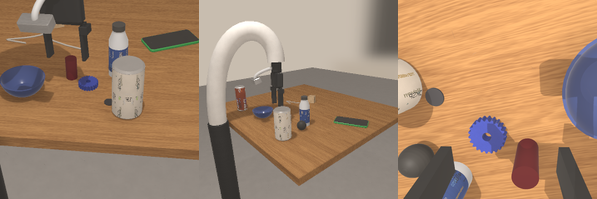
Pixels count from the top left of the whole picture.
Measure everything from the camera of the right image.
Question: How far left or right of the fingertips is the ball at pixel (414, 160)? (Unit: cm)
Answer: left by 11.3

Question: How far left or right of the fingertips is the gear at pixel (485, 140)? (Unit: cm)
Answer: left by 3.2

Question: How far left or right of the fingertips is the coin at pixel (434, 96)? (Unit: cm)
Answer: left by 9.5

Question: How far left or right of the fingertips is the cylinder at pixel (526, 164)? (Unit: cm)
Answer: right by 1.7

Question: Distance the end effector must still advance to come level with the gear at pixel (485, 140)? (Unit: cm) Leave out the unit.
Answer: 7.5

